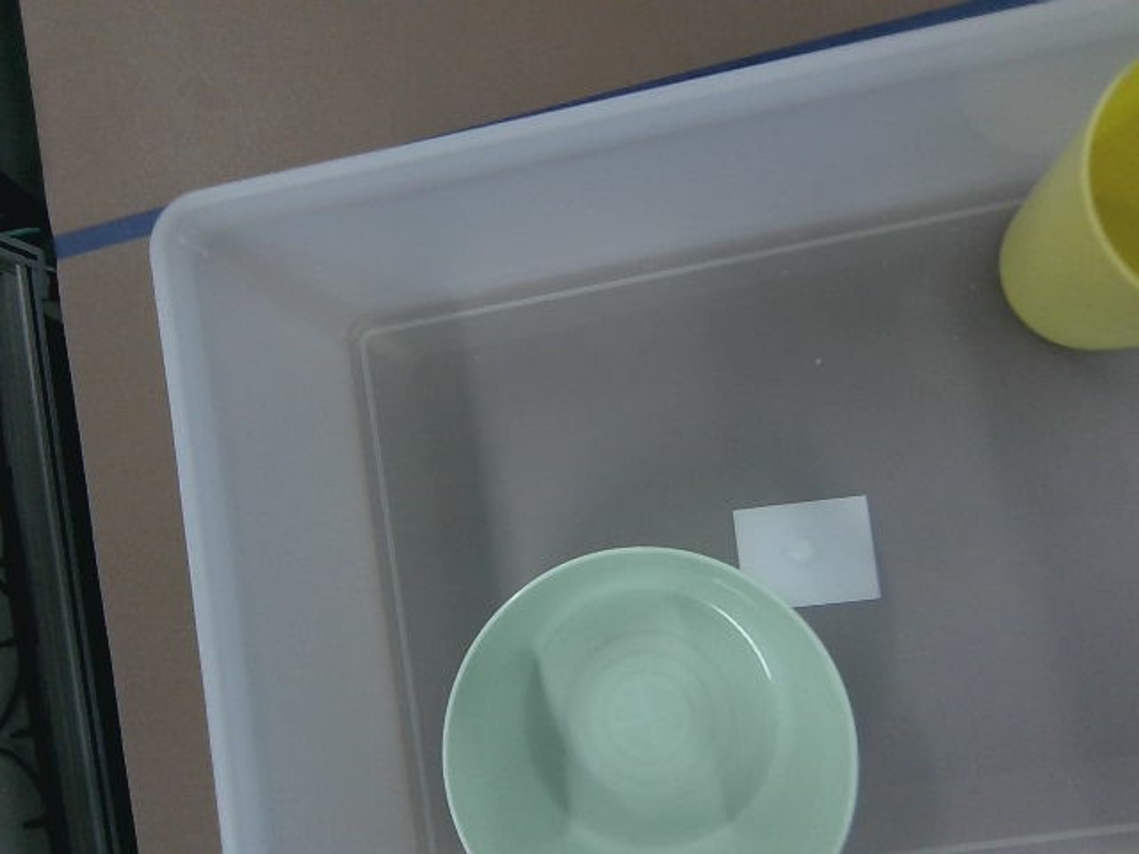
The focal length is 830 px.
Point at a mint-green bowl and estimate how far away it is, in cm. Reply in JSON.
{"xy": [650, 712], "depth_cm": 27.8}
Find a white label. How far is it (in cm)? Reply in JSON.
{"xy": [808, 550], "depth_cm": 28.0}
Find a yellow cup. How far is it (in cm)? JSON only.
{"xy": [1075, 232], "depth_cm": 21.2}
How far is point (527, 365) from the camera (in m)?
0.30
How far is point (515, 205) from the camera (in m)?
0.24
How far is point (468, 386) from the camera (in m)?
0.30
